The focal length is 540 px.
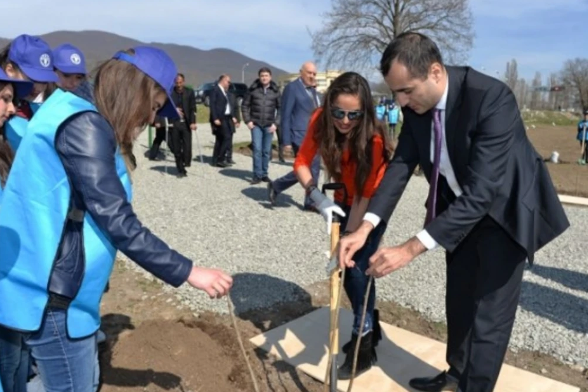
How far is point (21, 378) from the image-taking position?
2662mm

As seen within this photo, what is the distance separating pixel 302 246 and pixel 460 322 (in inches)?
134

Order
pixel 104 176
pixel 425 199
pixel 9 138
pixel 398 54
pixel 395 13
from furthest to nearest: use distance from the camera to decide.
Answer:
pixel 395 13, pixel 425 199, pixel 9 138, pixel 398 54, pixel 104 176

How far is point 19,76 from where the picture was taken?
358cm

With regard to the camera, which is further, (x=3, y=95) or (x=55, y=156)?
(x=3, y=95)

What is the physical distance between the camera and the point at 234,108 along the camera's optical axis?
1282 cm

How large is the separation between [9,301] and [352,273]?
2.04 metres

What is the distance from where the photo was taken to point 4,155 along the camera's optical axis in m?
2.53

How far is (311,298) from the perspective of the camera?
16.0 feet

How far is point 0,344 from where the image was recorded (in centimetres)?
232

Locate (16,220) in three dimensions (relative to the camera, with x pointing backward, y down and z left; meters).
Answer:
(-1.86, 0.09, 0.97)

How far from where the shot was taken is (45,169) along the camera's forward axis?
1815 millimetres

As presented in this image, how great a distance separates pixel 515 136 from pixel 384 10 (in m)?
30.1

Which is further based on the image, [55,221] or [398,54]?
[398,54]

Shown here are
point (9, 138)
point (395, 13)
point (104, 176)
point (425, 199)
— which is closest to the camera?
point (104, 176)

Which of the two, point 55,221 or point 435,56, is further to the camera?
point 435,56

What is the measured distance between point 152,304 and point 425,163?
2842mm

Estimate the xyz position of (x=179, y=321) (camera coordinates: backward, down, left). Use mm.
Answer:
(-4282, 1002, 917)

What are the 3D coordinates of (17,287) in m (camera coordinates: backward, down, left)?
(-1.89, 0.33, 0.98)

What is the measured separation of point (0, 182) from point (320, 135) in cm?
180

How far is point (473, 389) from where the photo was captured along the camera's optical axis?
2.80 metres

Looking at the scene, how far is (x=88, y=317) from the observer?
6.57 ft

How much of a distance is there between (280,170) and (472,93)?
9.65m
